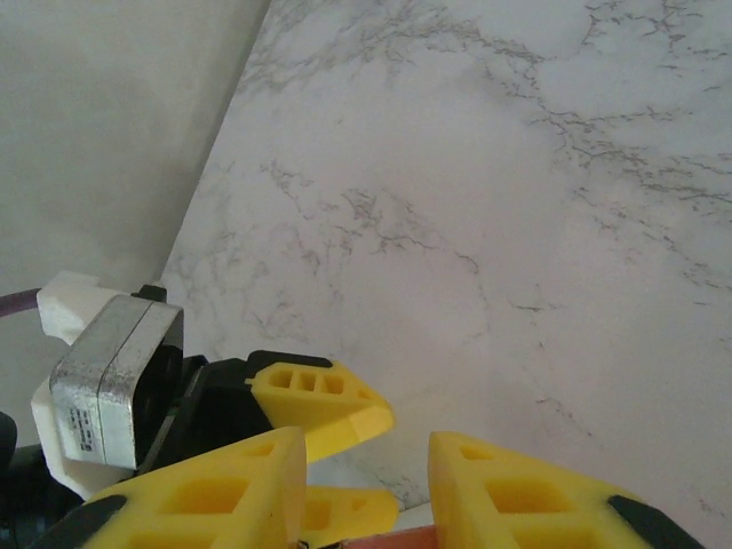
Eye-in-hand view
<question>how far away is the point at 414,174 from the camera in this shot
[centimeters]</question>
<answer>27.3 cm</answer>
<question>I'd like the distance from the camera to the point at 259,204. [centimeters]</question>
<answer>40.6 cm</answer>
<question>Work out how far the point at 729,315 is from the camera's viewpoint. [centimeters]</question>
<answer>14.8 cm</answer>
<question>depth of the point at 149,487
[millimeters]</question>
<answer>66 mm</answer>
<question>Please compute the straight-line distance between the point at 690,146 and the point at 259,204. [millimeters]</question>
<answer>323 mm</answer>
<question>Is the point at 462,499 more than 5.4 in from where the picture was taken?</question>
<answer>nope</answer>
